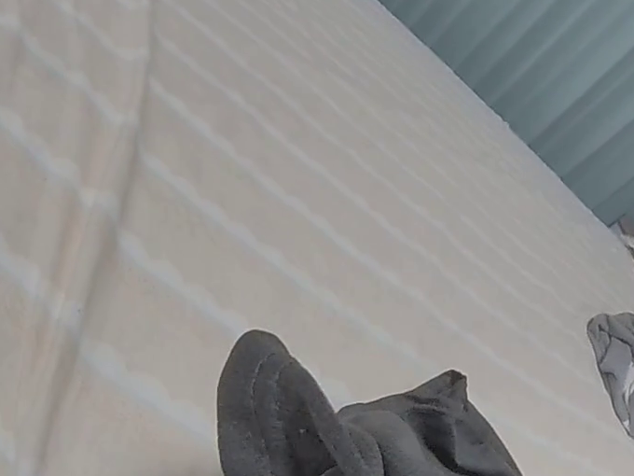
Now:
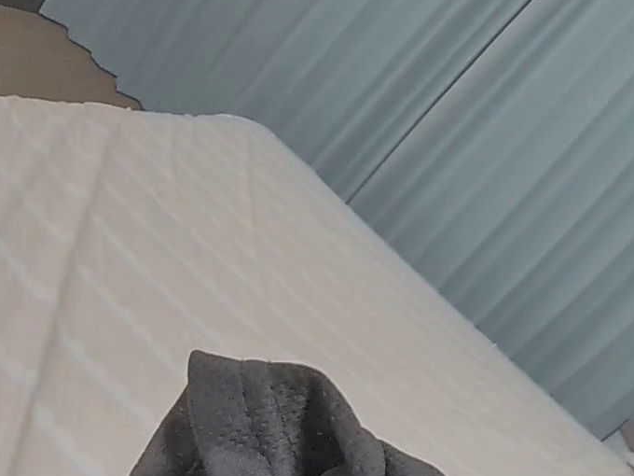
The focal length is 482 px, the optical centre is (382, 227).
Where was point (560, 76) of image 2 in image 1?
out of view
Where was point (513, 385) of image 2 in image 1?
[527, 155]
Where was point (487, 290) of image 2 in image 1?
[500, 76]
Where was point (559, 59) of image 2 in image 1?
out of view
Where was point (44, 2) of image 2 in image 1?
out of view
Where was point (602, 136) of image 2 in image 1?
out of view
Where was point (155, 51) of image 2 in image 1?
out of view
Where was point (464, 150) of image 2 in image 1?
out of view
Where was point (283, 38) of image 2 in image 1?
out of view
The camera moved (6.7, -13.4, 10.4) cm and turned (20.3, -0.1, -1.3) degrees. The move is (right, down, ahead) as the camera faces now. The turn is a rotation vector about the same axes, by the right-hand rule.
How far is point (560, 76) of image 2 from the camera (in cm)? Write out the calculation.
Same point in image 1: out of view, so can't triangulate
Depth ≈ 143.3 cm
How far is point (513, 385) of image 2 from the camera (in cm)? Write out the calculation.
Same point in image 1: (527, 155)
Lens distortion: too large to triangulate
Depth ≈ 117.0 cm
